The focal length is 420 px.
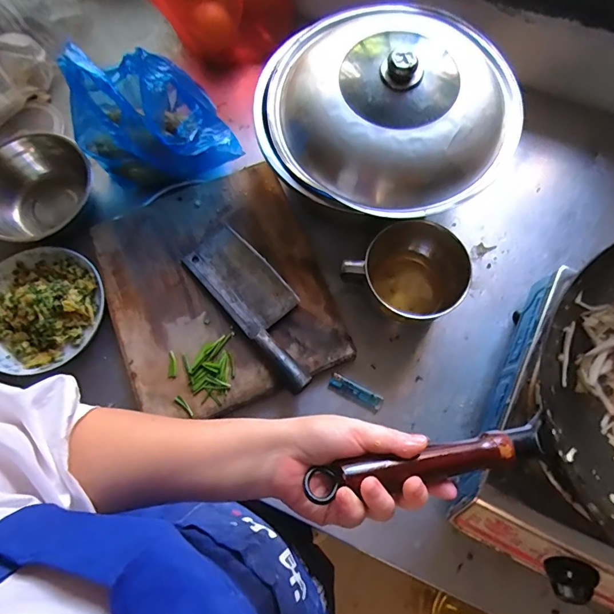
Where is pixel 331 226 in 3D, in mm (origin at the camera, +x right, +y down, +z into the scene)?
(37, -122, 643)

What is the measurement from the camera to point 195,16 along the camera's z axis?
2.248 feet

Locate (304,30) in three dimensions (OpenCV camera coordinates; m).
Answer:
(-0.004, -0.412, 0.630)

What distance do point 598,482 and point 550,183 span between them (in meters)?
0.49

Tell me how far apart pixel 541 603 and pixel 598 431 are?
0.26 meters

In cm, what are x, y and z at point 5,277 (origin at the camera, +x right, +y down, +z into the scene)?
(-46.3, -4.5, 64.9)

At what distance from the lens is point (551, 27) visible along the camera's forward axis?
2.153 feet

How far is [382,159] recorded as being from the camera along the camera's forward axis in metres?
0.54

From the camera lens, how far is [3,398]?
33.5 cm

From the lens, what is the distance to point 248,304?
62.2 cm

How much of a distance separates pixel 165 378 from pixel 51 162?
1.440 ft

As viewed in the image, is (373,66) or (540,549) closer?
(540,549)

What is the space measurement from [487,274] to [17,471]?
2.063 feet

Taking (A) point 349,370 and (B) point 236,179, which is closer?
(A) point 349,370

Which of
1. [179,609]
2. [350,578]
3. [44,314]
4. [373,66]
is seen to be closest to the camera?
[179,609]

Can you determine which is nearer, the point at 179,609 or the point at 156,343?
the point at 179,609

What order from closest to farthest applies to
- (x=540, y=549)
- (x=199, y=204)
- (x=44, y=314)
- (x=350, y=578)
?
(x=540, y=549) → (x=44, y=314) → (x=199, y=204) → (x=350, y=578)

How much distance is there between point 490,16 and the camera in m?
0.68

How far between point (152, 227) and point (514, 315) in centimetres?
57.5

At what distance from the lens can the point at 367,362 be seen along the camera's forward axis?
0.63 m

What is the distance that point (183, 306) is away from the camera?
2.066 ft

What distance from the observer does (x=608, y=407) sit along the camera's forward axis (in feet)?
1.54

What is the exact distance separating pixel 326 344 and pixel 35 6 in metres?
0.77
